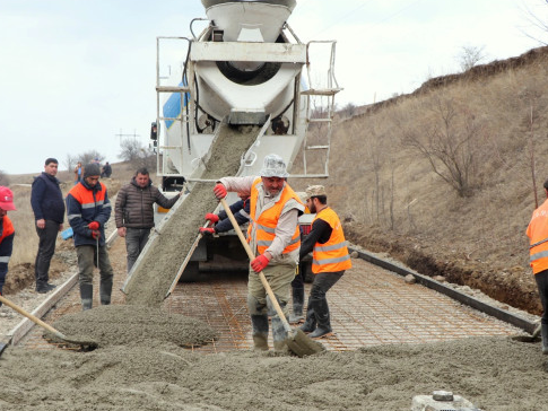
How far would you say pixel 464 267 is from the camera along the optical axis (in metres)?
9.64

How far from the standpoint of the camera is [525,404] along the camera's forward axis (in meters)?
3.97

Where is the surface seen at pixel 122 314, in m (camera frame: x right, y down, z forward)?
(-1.41, 1.01, 5.93)

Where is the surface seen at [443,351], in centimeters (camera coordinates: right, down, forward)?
(135, 117, 507)

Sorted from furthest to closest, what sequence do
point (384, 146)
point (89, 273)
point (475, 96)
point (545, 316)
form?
point (384, 146) > point (475, 96) > point (89, 273) > point (545, 316)

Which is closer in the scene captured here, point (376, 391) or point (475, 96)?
point (376, 391)

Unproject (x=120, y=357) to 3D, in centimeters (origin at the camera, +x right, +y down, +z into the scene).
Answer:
(-116, 115, 482)

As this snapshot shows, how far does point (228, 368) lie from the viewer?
4.67 metres

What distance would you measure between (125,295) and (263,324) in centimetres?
177

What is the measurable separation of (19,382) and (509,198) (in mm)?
10205

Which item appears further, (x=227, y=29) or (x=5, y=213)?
(x=227, y=29)

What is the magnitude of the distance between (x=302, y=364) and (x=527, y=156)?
10995 mm

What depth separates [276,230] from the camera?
17.2 feet

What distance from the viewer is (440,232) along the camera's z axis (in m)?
12.9

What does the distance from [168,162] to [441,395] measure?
744cm

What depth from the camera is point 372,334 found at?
627 centimetres

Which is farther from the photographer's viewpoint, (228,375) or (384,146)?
(384,146)

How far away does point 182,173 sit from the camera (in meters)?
8.64

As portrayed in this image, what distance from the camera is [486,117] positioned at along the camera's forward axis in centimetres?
1714

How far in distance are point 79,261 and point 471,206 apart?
29.3ft

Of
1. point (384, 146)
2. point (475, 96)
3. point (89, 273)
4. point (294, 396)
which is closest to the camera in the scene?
point (294, 396)

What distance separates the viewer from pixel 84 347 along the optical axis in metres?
5.36

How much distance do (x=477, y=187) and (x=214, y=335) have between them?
30.8 feet
